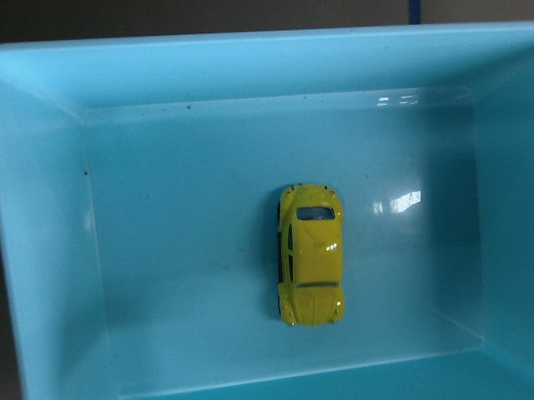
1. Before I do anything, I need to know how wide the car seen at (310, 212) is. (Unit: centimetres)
Approximately 4.6 centimetres
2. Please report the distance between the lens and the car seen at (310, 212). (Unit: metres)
Approximately 0.267 metres
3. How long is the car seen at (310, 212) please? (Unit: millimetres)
Approximately 102 millimetres
